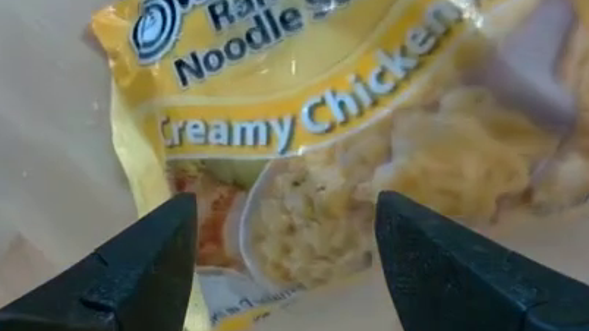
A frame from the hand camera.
Compute the norm of the vector from the packet at <372, 95> to point <12, 295>. Use meters.
It's about 0.184m.
If I'm looking through this camera, how far away is the packet at <372, 95>? Use meters.
Estimated at 0.121m.
Find the distance between point <503, 57> and the camera. Use meters.
0.112m, roughly.
Which one is deeper in the image, point <410, 251> or point <221, 139>?
point <221, 139>
